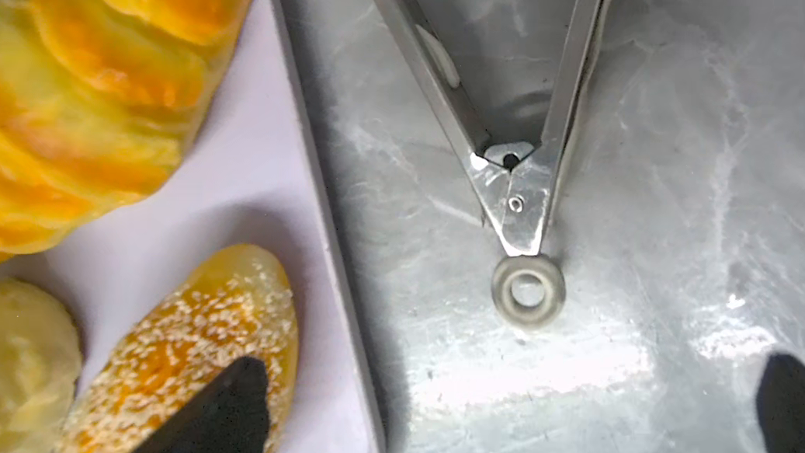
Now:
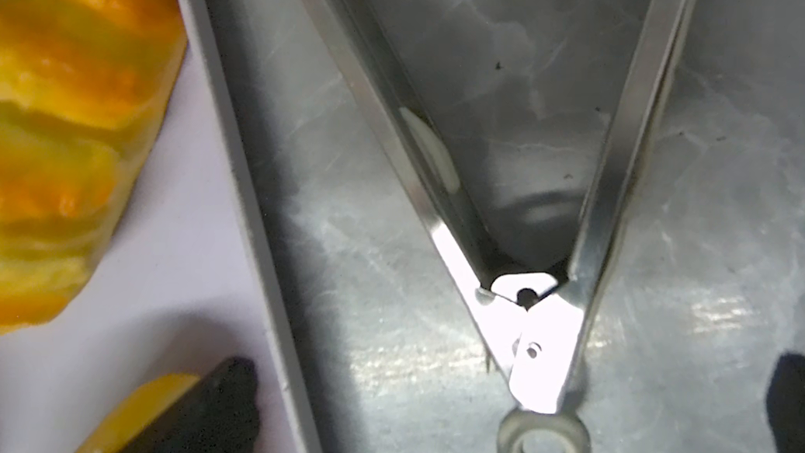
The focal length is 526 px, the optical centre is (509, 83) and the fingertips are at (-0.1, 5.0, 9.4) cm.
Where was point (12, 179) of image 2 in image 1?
[135, 72]
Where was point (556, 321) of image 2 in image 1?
[533, 178]
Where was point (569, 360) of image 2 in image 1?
[544, 209]
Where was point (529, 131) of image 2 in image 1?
[514, 46]
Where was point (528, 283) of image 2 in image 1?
[511, 149]
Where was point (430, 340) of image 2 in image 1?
[439, 220]
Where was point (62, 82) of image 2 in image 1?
[170, 5]
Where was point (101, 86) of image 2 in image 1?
[196, 11]
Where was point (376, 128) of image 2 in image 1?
[397, 35]
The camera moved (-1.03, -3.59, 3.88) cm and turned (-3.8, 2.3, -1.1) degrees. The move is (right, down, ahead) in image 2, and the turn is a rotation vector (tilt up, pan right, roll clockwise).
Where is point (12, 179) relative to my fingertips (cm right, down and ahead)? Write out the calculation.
In image 1: (135, 72)
Lens distortion: small
Corrected for the turn = (135, 72) rotated by (3.8, -2.3, 1.1) degrees = (101, 28)
Shift in y = 28 - 179 = -151 px
Pixels from centre = 28 - 83 = -55 px
Depth = (focal length * move down - pixels from centre * move ahead) / shift = (526 * (-3.59) - (-55) * 3.88) / (-151) = (-1888.34 - (-213.4)) / (-151) = -1674.94 / (-151) = 11.1 cm
Right of the camera: about -10.6 cm
Down from the camera: about 1.9 cm
Offset = (right, down, depth) - fingertips = (-10.6, 1.9, 11.1) - (-0.1, 5.0, 9.4) = (-10.5, -3.1, 1.7) cm
Would closing now pinch that exact spot? no
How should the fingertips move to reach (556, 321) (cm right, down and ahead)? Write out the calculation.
In image 1: (533, 178)
Lens distortion: small
Corrected for the turn = (533, 178) rotated by (3.8, -2.3, 1.1) degrees = (510, 143)
Shift in y = 143 - 321 = -178 px
Pixels from centre = 143 - 83 = 60 px
Depth = (focal length * move down - pixels from centre * move ahead) / shift = (526 * (-3.59) - 60 * 3.88) / (-178) = (-1888.34 - 232.8) / (-178) = -2121.14 / (-178) = 11.9 cm
Right of the camera: about 1.1 cm
Down from the camera: about 5.1 cm
Offset = (right, down, depth) - fingertips = (1.1, 5.1, 11.9) - (-0.1, 5.0, 9.4) = (1.2, 0.1, 2.5) cm
Would closing now pinch that exact spot? no
